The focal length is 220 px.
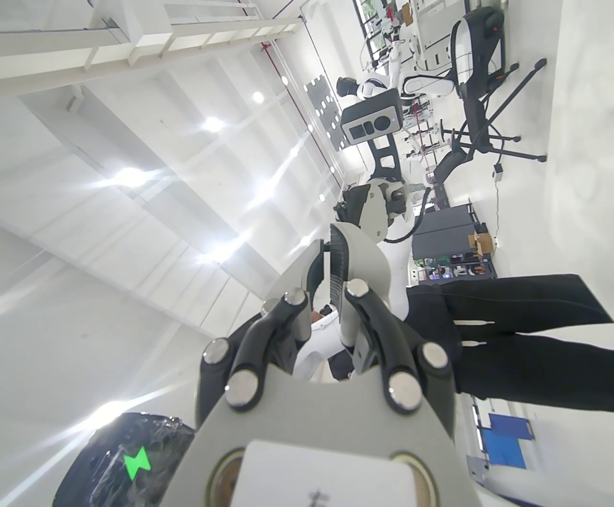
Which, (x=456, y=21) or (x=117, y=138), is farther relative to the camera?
(x=117, y=138)

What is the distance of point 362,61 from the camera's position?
5.52 metres

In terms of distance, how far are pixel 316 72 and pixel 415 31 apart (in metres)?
4.99

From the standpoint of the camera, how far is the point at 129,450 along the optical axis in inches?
16.68

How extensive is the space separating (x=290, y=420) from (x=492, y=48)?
107.12 inches

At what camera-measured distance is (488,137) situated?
5.784ft

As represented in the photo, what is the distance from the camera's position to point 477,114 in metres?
1.75

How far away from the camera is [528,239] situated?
7.586 feet

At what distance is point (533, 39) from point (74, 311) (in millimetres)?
4764

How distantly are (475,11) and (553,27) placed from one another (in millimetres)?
842

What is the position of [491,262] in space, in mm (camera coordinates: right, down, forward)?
(3075, 465, 3937)

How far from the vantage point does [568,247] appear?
11.32 inches

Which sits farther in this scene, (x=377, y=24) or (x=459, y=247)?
(x=377, y=24)

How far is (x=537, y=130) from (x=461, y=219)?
298.9 cm

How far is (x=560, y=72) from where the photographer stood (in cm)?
22.4

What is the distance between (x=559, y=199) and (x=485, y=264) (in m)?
4.56

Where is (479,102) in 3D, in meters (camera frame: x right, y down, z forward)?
(1.272, -1.112, 1.759)

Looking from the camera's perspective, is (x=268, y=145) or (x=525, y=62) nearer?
(x=525, y=62)

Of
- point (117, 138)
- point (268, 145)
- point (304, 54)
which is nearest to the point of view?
point (117, 138)

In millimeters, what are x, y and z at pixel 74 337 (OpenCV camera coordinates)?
(-2737, 1094, 2317)

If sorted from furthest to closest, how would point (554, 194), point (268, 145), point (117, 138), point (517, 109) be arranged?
point (268, 145), point (117, 138), point (517, 109), point (554, 194)

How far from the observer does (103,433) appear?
1.437 ft

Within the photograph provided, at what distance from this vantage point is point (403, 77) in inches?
88.13
